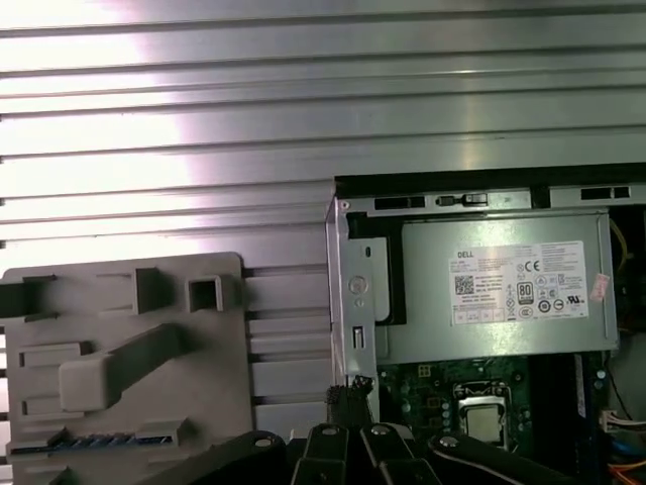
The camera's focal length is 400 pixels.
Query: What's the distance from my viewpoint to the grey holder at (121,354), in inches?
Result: Approximately 9.9 inches.
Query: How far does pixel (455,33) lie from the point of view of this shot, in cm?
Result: Approximately 38.4 centimeters.
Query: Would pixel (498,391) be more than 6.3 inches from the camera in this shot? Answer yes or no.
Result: Yes.
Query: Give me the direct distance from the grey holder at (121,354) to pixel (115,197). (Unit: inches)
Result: Approximately 7.0 inches.
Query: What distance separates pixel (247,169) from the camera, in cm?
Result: Approximately 37.5 centimeters.
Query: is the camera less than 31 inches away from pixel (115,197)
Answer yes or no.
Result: Yes.
